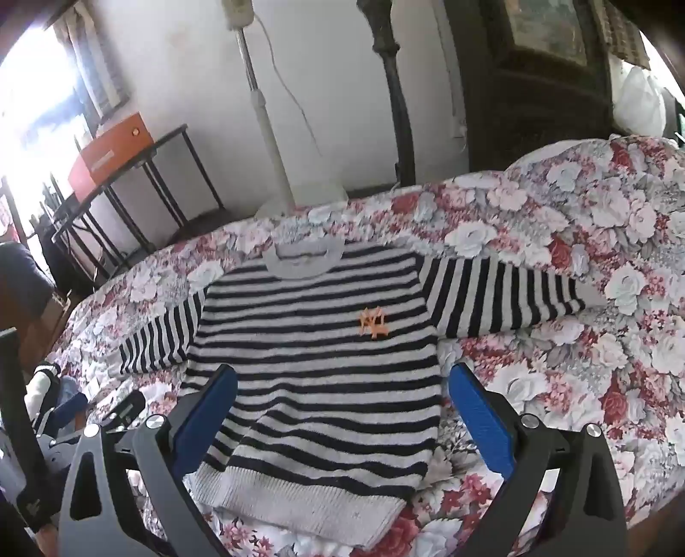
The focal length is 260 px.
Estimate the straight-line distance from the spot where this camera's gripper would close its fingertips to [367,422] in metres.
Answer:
0.188

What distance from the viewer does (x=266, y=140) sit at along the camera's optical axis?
0.632 metres

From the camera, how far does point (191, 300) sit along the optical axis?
492 millimetres

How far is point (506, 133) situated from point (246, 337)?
84.1 centimetres

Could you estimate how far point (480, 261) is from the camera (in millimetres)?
380

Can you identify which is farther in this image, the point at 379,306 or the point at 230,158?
the point at 230,158

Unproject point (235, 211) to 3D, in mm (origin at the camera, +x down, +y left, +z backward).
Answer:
(-329, 451, -990)

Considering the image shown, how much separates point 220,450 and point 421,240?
461 mm

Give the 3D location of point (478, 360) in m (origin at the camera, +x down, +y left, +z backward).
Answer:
(0.089, -0.173, -0.299)

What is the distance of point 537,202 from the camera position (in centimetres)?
42.3

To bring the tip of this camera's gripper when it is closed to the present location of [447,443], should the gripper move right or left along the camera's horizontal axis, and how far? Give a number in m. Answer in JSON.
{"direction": "right", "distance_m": 0.107}

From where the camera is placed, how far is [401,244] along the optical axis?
0.470 metres

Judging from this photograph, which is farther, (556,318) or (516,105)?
(516,105)

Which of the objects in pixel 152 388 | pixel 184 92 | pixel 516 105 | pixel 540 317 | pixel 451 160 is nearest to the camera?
pixel 540 317

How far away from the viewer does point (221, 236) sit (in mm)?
600

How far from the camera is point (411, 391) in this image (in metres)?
0.290

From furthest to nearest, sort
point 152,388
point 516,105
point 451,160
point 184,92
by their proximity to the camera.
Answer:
point 451,160 > point 184,92 > point 516,105 > point 152,388

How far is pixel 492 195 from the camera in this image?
0.455 m

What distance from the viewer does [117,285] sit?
590 millimetres

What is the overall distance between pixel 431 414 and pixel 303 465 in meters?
0.147

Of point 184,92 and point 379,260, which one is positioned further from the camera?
point 184,92

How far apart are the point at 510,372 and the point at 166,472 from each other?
34.3cm

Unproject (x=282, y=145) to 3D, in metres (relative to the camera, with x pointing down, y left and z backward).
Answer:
(-0.485, 0.208, -0.769)

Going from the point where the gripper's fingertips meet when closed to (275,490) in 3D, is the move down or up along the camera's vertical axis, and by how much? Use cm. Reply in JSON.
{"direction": "down", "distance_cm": 15.7}

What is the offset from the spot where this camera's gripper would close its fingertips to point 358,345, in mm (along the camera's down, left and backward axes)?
(41, -18, -239)

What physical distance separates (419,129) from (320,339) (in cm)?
82.4

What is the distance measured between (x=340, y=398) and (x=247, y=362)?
171mm
